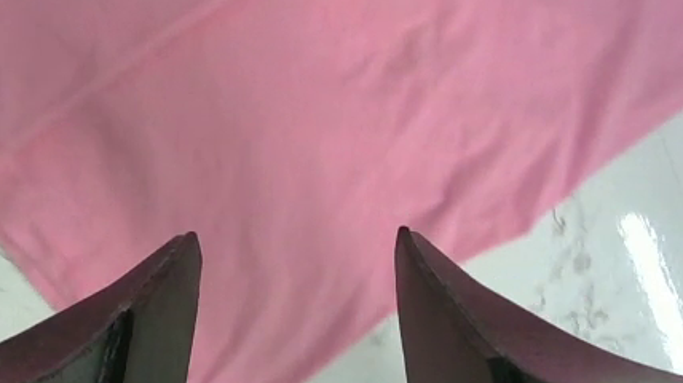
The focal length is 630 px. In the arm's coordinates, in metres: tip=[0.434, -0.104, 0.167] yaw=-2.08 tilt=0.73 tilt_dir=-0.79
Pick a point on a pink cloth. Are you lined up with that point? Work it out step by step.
Pink cloth: pixel (288, 21)
Spot straight below the gripper: (219, 150)
Gap right in the picture ≈ 0.034 m
Gap up in the picture ≈ 0.059 m
Picture right, in the arm's axes = (cos(yaw), sin(yaw)) = (cos(-2.08), sin(-2.08)) = (-0.487, -0.873)
Picture up, in the arm's axes = (-sin(yaw), cos(yaw)) = (0.873, -0.487)
Move = gap right × picture right + gap up × picture up = 0.034 × (-0.487, -0.873) + 0.059 × (0.873, -0.487) = (0.035, -0.058) m
Goal = tip + move = (0.434, -0.104) + (0.035, -0.058) = (0.469, -0.162) m
Distance to move = √(0.035² + (-0.058)²) = 0.068 m
Lined up (within 0.02 m)? 0.068 ≥ 0.02, so no
